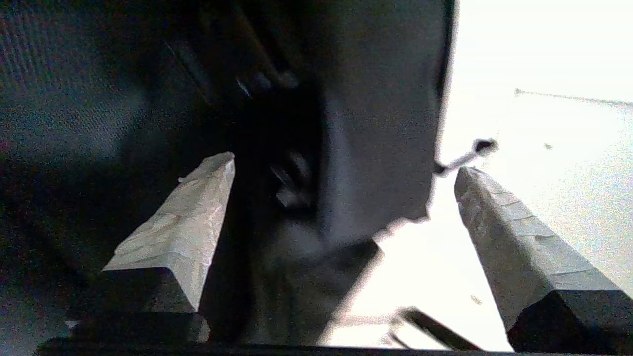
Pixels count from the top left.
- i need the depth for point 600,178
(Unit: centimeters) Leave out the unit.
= 55.2
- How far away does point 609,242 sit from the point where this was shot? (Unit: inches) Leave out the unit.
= 20.3
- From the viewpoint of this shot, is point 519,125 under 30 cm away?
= Nope.
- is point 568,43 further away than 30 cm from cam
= Yep.
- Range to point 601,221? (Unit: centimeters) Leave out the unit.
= 53.1
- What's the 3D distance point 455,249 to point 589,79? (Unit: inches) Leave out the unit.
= 15.4
